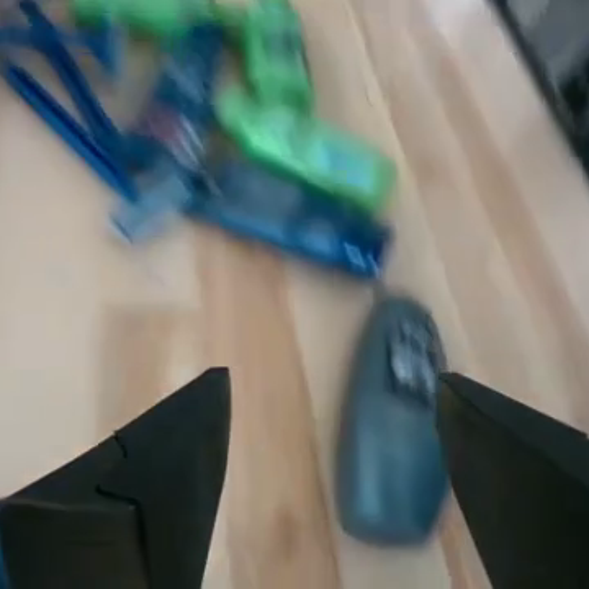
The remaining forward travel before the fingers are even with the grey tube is 8.1 centimetres.
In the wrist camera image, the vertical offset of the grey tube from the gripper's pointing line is 5.7 centimetres down.
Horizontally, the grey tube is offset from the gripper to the right.
